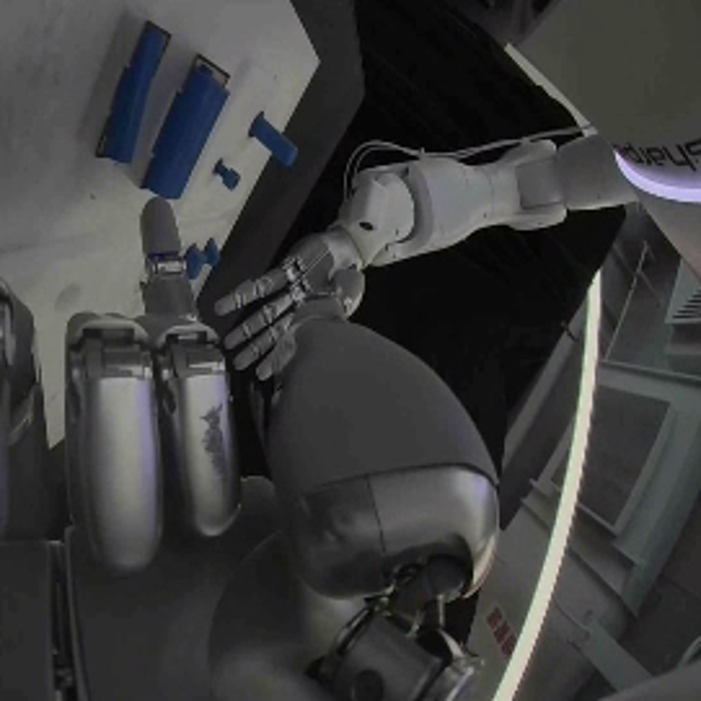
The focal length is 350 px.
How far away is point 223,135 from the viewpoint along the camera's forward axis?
0.225m

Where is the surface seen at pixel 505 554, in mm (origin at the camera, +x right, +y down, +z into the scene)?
(1276, 1285, 2580)

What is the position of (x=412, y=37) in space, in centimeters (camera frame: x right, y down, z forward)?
(32.6, -100.7, 122.5)

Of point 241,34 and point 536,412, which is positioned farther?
point 536,412

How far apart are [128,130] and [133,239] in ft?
0.341

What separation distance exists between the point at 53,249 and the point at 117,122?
74mm

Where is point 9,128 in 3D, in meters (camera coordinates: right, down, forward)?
(-0.119, -0.062, 0.071)

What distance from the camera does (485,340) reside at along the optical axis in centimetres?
151.1

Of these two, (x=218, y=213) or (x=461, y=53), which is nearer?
(x=218, y=213)

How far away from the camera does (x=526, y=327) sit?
1.541 metres

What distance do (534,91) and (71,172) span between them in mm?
1674

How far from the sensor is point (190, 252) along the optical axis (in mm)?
285

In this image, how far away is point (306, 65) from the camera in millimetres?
307

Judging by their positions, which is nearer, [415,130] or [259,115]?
[259,115]

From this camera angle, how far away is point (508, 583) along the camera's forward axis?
8.313 feet

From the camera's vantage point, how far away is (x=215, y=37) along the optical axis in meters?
0.155

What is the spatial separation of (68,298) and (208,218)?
0.164m

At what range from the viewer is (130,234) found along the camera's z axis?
0.190 m

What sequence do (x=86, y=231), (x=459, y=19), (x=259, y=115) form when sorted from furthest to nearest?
(x=459, y=19)
(x=259, y=115)
(x=86, y=231)

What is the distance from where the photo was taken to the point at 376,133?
1.285 meters

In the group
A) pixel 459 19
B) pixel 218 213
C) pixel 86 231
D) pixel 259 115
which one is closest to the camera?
pixel 86 231

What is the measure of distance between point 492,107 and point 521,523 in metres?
2.383

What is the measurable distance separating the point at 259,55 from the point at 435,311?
1296 mm
